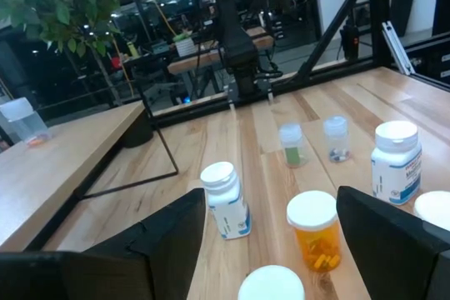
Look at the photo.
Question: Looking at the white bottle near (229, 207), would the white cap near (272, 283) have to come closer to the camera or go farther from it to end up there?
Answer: farther

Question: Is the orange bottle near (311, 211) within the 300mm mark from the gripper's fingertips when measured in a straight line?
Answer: yes

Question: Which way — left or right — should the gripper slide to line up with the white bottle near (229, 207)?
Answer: left

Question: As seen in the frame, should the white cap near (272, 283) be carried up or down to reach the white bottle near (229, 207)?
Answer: up

